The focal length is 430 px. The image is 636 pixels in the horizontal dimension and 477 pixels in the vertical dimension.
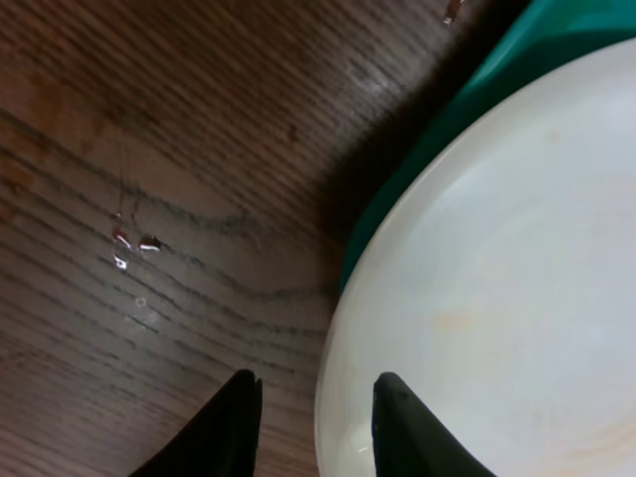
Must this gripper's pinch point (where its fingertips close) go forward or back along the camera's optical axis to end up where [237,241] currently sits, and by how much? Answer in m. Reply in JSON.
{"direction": "forward", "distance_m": 0.035}

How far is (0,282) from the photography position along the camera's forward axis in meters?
0.129

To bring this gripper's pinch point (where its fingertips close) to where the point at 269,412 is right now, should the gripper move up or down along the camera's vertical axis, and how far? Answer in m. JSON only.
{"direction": "down", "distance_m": 0.028}

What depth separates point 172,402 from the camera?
0.486 feet

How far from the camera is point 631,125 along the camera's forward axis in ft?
0.381

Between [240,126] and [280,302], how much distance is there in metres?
0.056

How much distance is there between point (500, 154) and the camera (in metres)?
0.115

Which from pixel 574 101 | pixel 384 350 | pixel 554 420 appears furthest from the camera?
pixel 554 420

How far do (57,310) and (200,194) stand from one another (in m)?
0.060

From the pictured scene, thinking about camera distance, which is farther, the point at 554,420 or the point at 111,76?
the point at 554,420

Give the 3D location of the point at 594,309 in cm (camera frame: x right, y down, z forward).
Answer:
(9.0, 2.3, 13.9)

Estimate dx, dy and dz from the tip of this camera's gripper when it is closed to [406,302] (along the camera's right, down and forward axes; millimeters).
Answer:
(27, -15, 33)

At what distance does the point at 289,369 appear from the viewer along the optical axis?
147 mm

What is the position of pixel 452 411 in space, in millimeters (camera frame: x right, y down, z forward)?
(45, 58, 143)

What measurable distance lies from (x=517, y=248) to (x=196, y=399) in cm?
11.6

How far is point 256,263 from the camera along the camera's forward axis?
0.133m

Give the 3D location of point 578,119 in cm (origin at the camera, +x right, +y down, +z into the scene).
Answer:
(6.9, -3.2, 11.4)

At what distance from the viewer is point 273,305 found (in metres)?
0.138

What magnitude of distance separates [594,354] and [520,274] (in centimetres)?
4.5

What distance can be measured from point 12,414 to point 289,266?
0.109 metres

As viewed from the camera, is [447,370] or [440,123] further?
[447,370]

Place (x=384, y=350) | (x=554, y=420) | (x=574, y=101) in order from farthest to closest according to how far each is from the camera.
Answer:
(x=554, y=420)
(x=384, y=350)
(x=574, y=101)

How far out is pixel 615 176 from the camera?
12.3 cm

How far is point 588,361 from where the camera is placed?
5.73 inches

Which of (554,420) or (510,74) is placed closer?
(510,74)

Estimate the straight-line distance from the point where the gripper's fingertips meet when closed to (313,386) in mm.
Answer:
58
